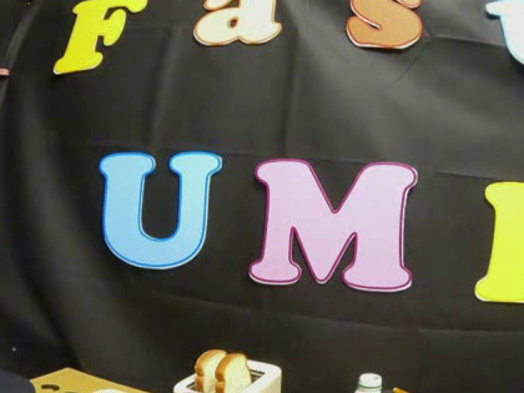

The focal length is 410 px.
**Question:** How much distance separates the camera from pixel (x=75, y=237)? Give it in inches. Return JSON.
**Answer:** {"result_in": 37.5}

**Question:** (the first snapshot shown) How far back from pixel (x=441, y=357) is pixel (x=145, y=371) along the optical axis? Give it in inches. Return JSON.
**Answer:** {"result_in": 4.7}

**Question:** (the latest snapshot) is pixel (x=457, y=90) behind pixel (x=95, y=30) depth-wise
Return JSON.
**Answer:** {"result": false}

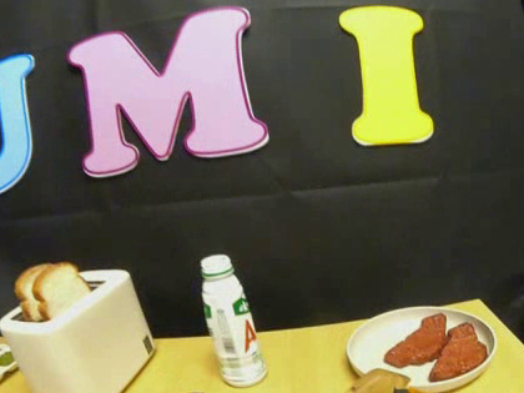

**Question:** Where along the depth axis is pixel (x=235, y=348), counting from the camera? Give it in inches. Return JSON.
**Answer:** {"result_in": 19.0}

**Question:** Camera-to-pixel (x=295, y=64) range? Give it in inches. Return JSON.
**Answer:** {"result_in": 26.5}

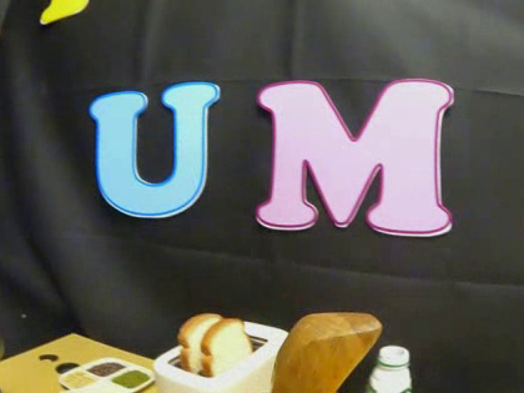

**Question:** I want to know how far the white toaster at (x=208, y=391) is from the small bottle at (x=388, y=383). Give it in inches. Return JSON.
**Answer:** {"result_in": 8.9}

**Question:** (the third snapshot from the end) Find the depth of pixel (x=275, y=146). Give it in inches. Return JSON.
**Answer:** {"result_in": 35.1}

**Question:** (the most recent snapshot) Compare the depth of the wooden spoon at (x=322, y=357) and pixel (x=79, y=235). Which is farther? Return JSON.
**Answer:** {"result": "pixel (x=79, y=235)"}

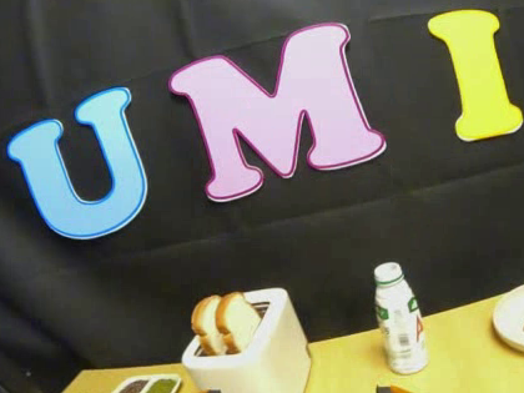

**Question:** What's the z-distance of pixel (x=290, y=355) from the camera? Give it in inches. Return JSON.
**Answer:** {"result_in": 22.6}

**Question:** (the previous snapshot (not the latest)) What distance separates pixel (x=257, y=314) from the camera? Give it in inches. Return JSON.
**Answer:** {"result_in": 29.6}

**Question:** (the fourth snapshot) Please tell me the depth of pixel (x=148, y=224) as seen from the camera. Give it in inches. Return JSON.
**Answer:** {"result_in": 30.6}

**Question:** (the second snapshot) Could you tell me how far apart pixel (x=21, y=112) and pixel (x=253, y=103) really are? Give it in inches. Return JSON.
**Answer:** {"result_in": 18.1}

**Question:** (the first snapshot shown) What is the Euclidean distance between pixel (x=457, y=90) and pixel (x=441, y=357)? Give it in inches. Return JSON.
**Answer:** {"result_in": 27.3}

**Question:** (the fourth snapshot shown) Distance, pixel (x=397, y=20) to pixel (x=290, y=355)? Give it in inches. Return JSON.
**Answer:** {"result_in": 27.3}

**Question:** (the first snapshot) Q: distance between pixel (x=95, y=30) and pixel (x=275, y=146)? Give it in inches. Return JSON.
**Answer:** {"result_in": 27.1}

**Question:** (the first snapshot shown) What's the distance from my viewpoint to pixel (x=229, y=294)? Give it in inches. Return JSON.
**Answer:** {"result_in": 34.0}

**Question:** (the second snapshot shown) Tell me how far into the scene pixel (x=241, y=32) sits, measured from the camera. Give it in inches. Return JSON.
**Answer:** {"result_in": 26.1}

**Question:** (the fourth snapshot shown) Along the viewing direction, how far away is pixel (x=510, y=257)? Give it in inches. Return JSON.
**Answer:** {"result_in": 29.3}

